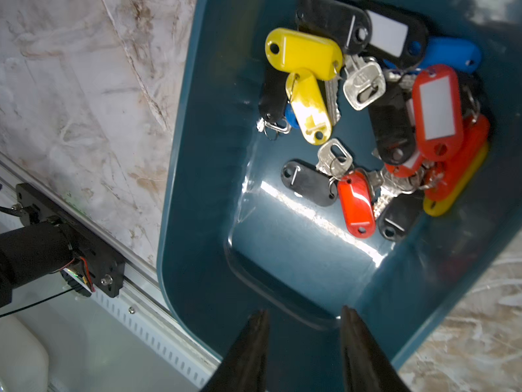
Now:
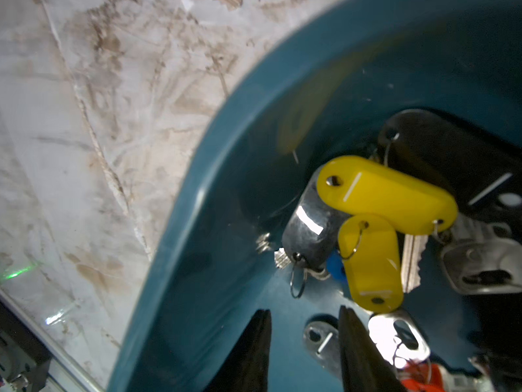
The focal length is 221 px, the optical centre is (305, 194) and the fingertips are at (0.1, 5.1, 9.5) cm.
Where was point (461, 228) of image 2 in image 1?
[348, 66]
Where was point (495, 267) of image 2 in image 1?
[369, 84]
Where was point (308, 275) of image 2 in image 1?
[278, 131]
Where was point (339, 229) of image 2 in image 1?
[285, 85]
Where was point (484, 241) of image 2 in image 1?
[361, 69]
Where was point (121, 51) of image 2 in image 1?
[151, 16]
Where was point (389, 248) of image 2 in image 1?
[313, 89]
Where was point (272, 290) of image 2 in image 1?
[259, 153]
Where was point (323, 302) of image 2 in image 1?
[290, 150]
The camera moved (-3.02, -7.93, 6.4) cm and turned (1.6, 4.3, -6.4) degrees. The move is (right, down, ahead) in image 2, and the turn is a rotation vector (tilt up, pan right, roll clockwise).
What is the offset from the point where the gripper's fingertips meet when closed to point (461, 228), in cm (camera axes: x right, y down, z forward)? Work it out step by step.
Same point in image 1: (348, 66)
Lens distortion: small, but non-square pixels can throw off triangulation
Depth ≈ 7.7 cm
Right of the camera = (x − centre x) × depth / focal length = (461 − 305) × 7.7 / 221 = 5.4 cm
Down from the camera = (y − centre y) × depth / focal length = (228 − 194) × 7.7 / 221 = 1.2 cm
Offset = (right, down, depth) − fingertips = (5.4, 1.2, 7.7) − (0.1, 5.1, 9.5) = (5.3, -3.9, -1.8) cm
Would closing now pinch that exact spot? no
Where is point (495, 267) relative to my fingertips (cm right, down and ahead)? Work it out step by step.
Same point in image 1: (369, 84)
Lens distortion: small, but non-square pixels can throw off triangulation
Depth ≈ 7.7 cm
Right of the camera = (x − centre x) × depth / focal length = (495 − 305) × 7.7 / 221 = 6.6 cm
Down from the camera = (y − centre y) × depth / focal length = (267 − 194) × 7.7 / 221 = 2.5 cm
Offset = (right, down, depth) − fingertips = (6.6, 2.5, 7.7) − (0.1, 5.1, 9.5) = (6.5, -2.6, -1.8) cm
Would closing now pinch that exact spot? no
